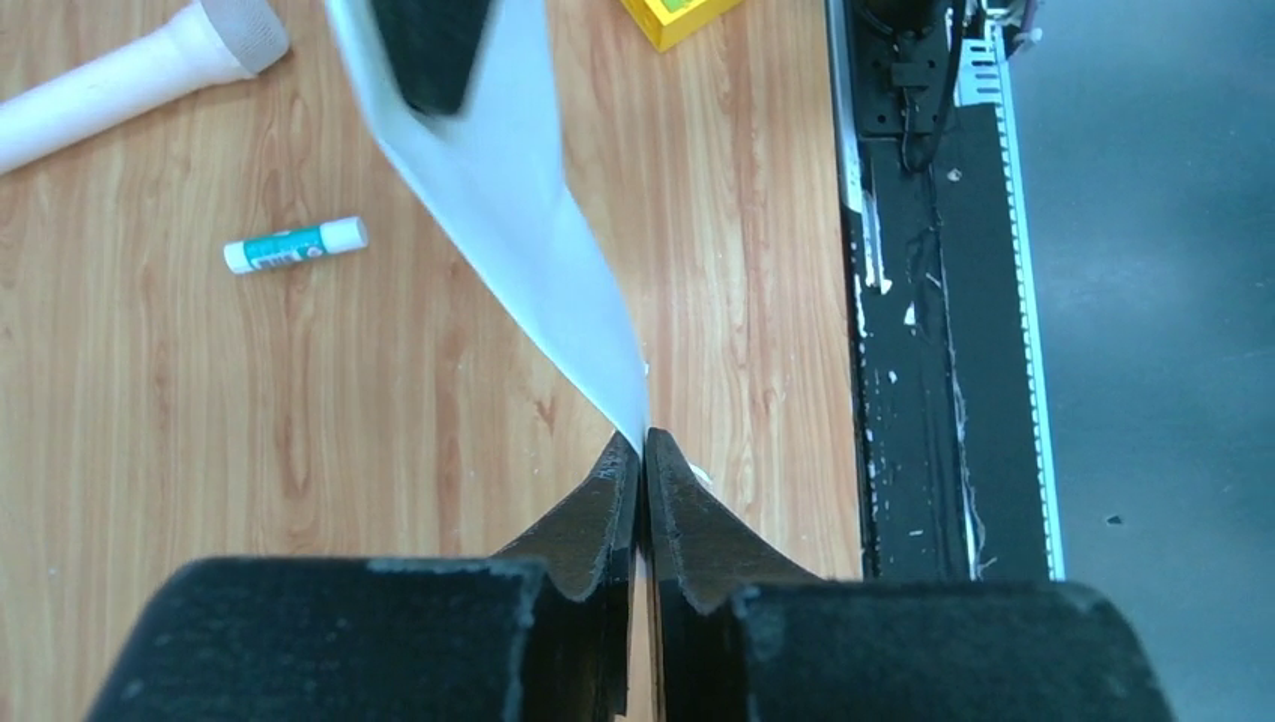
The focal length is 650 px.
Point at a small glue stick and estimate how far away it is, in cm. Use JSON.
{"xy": [302, 244], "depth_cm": 39.8}
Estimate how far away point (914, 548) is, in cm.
42.8
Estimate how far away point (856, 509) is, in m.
0.43
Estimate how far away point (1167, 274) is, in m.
0.46
